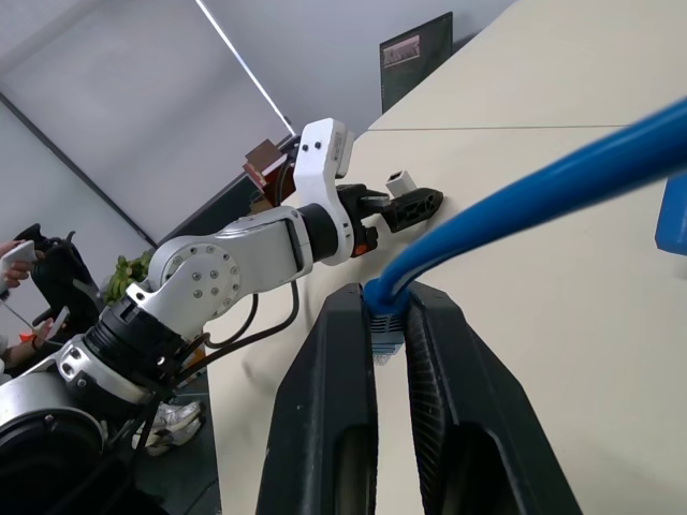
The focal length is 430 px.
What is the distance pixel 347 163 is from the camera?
0.347 m

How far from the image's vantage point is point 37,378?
0.895 ft

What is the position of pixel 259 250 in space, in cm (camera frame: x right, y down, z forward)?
(-5.7, -0.8, 30.5)

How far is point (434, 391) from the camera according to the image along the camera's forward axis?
6.5 cm

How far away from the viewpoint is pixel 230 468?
0.959 feet

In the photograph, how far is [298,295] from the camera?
424 mm

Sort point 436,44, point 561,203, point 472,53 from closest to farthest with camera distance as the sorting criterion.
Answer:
point 561,203, point 472,53, point 436,44

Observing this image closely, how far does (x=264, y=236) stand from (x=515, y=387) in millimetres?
255

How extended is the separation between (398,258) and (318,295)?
33.7 cm

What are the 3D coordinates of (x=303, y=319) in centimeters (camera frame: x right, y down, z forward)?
(-3.3, 5.3, 39.2)

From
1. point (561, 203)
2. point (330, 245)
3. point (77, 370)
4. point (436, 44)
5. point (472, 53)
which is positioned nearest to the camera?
point (561, 203)

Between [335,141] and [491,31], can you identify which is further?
[491,31]

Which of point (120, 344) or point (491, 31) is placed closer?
point (120, 344)

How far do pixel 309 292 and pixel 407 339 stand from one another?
13.18 inches

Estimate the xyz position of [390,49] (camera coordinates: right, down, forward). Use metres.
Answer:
(0.117, -0.489, 0.973)

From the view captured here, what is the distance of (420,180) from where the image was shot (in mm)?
437

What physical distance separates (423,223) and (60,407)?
30.3cm

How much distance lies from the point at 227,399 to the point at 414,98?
51.9 cm

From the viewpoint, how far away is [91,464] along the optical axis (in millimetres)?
263

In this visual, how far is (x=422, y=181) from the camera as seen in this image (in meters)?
0.434

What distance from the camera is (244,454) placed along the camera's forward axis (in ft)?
0.965

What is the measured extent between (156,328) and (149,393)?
1.97 inches

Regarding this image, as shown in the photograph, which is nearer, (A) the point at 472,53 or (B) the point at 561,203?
(B) the point at 561,203
